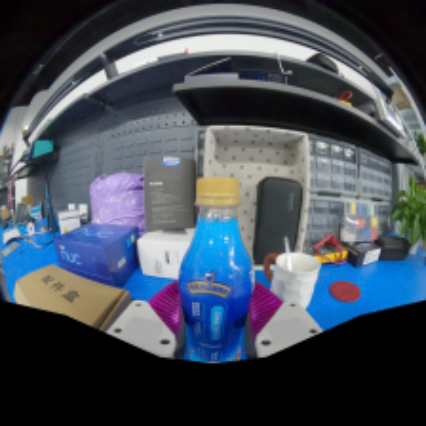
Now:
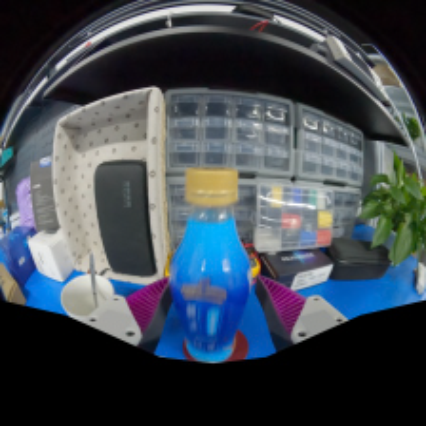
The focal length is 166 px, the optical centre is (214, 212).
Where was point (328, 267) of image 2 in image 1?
[378, 250]
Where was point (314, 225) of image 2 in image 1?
[369, 226]
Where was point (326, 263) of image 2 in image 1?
[377, 248]
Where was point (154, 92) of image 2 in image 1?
[306, 137]
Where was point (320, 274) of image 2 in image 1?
[375, 255]
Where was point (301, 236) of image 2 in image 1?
[364, 233]
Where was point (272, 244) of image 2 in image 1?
[351, 237]
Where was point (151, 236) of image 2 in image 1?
[298, 231]
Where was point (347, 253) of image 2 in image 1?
[387, 241]
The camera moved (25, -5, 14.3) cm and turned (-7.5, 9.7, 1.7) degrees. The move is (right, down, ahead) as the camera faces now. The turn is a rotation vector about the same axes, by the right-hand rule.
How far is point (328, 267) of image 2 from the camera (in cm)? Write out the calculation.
Match in image 1: (378, 250)
Lens distortion: too large to triangulate
Estimated depth ~ 26.3 cm
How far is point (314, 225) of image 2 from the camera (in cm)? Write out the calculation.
Match in image 1: (369, 226)
Lens distortion: too large to triangulate
Estimated depth ~ 30.9 cm
